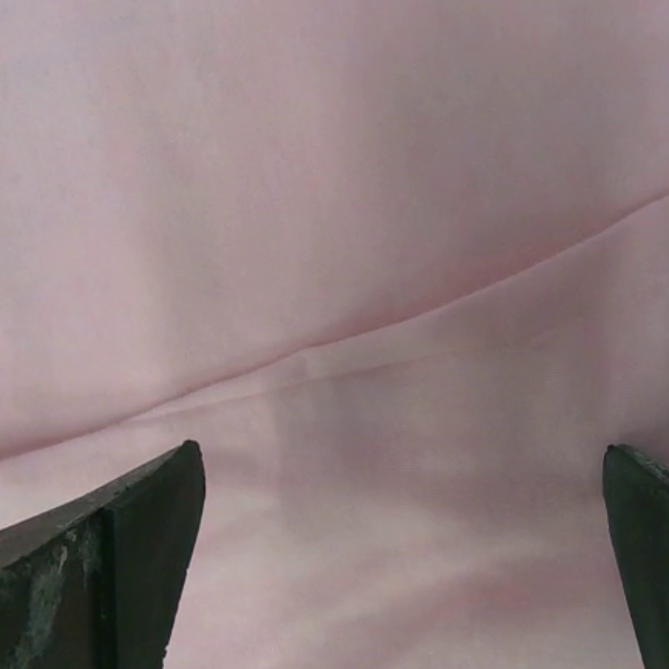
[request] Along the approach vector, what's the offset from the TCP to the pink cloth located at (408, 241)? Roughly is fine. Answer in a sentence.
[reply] The approach-axis offset between the TCP and the pink cloth located at (408, 241) is 0.04 metres.
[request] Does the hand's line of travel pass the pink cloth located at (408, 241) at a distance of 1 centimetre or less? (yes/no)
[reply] no
